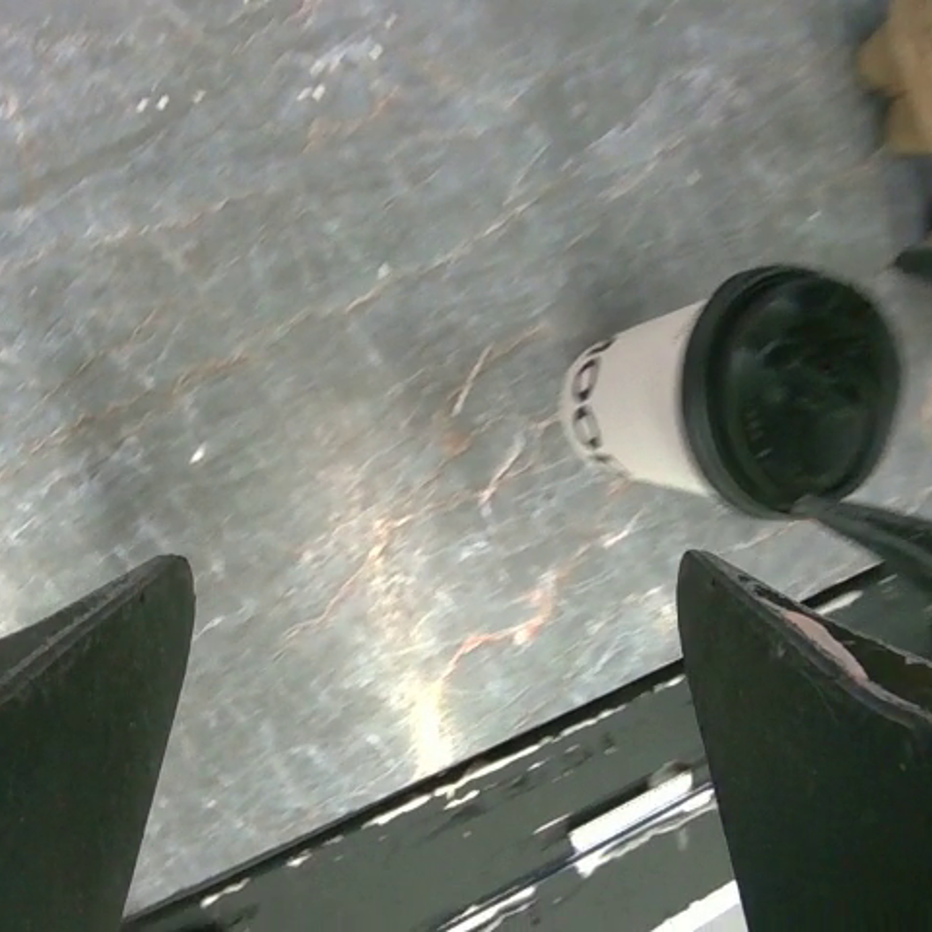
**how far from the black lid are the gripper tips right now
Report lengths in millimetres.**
183 millimetres

